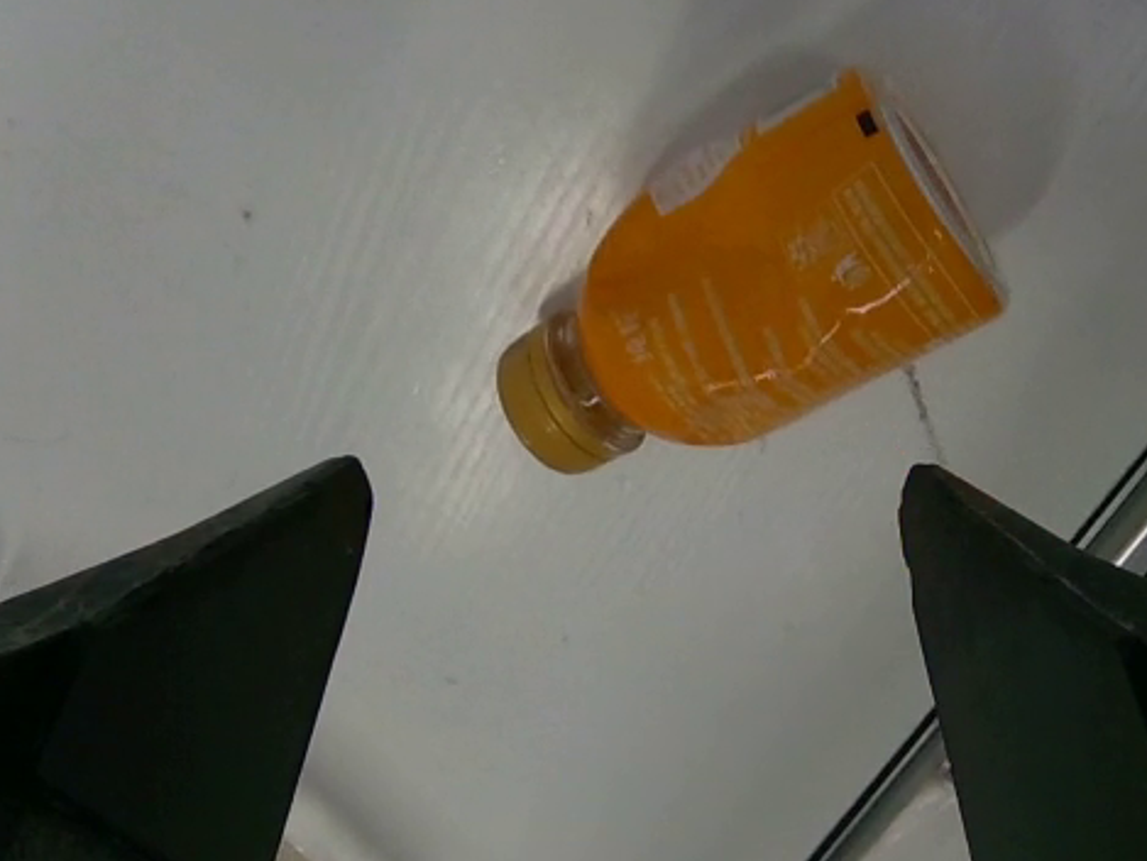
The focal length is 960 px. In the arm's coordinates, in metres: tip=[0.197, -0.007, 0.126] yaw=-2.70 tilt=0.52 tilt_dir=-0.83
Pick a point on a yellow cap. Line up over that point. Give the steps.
Yellow cap: at (539, 409)
Where the gripper would land: (690, 351)
Error right in the picture ≈ -0.039 m
Error up in the picture ≈ -0.024 m
Picture right, in the arm's axes = (cos(yaw), sin(yaw)) = (cos(-2.70), sin(-2.70)) = (-0.904, -0.427)
Picture up, in the arm's axes = (-sin(yaw), cos(yaw)) = (0.427, -0.904)
Move = error right × picture right + error up × picture up = -0.039 × (-0.904, -0.427) + (-0.024) × (0.427, -0.904) = (0.025, 0.038) m
Goal = tip + move = (0.197, -0.007) + (0.025, 0.038) = (0.222, 0.031) m
Length of the move = √(0.025² + 0.038²) = 0.045 m
Already lined up (within 0.02 m)? 0.045 ≥ 0.02, so no
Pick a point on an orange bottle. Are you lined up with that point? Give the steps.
Orange bottle: at (788, 262)
Where the gripper would land: (690, 351)
Error right in the picture ≈ 0.020 m
Error up in the picture ≈ 0.019 m
Picture right, in the arm's axes = (cos(yaw), sin(yaw)) = (cos(-2.70), sin(-2.70)) = (-0.904, -0.427)
Picture up, in the arm's axes = (-sin(yaw), cos(yaw)) = (0.427, -0.904)
Move = error right × picture right + error up × picture up = 0.020 × (-0.904, -0.427) + 0.019 × (0.427, -0.904) = (-0.010, -0.026) m
Goal = tip + move = (0.197, -0.007) + (-0.010, -0.026) = (0.187, -0.033) m
Length of the move = √((-0.010)² + (-0.026)²) = 0.028 m
Lined up (within 0.02 m)? 0.028 ≥ 0.02, so no
